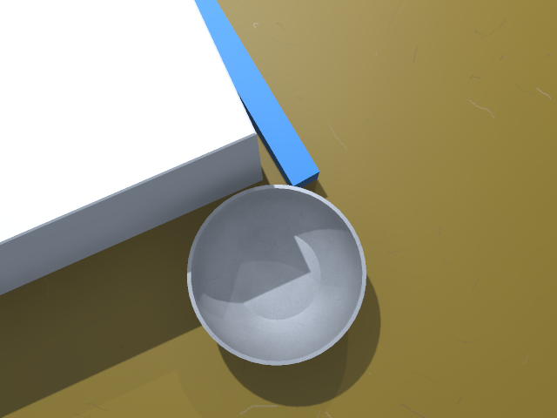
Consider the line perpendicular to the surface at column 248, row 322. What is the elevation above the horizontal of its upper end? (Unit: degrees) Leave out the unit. 49
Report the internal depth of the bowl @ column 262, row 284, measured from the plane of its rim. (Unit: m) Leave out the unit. 0.030
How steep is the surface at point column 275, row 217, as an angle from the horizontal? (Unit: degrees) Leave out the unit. 44
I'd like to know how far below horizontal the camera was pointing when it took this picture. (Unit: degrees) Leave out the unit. 79
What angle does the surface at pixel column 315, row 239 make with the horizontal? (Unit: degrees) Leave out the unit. 39
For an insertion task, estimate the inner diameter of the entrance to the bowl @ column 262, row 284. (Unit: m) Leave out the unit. 0.085
